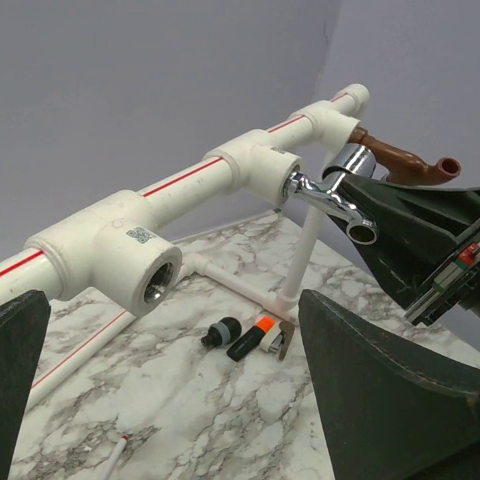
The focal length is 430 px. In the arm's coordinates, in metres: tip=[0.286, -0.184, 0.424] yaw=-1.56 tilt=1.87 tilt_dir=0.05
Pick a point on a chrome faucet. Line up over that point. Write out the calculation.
Chrome faucet: pixel (355, 162)
Going straight down, the gripper lands: below the picture
Offset right in the picture ≈ 0.127 m
Offset up in the picture ≈ 0.175 m
Picture right, in the arm's axes = (cos(yaw), sin(yaw)) = (cos(-1.56), sin(-1.56)) = (0.011, -1.000)
Picture up, in the arm's axes = (-sin(yaw), cos(yaw)) = (1.000, 0.011)
Move = offset right × picture right + offset up × picture up = 0.127 × (0.011, -1.000) + 0.175 × (1.000, 0.011) = (0.176, -0.125) m
New position = tip + move = (0.286, -0.184) + (0.176, -0.125) = (0.462, -0.309) m
Length of the move = √(0.176² + (-0.125)²) = 0.216 m
Lined up already (within 0.02 m)? 0.216 ≥ 0.02, so no
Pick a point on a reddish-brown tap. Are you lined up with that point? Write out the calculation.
Reddish-brown tap: pixel (411, 172)
Going straight down, the gripper lands: below the picture
Offset right in the picture ≈ 0.217 m
Offset up in the picture ≈ 0.251 m
Picture right, in the arm's axes = (cos(yaw), sin(yaw)) = (cos(-1.56), sin(-1.56)) = (0.011, -1.000)
Picture up, in the arm's axes = (-sin(yaw), cos(yaw)) = (1.000, 0.011)
Move = offset right × picture right + offset up × picture up = 0.217 × (0.011, -1.000) + 0.251 × (1.000, 0.011) = (0.253, -0.214) m
New position = tip + move = (0.286, -0.184) + (0.253, -0.214) = (0.539, -0.398) m
Length of the move = √(0.253² + (-0.214)²) = 0.331 m
Lined up (within 0.02 m)? 0.331 ≥ 0.02, so no
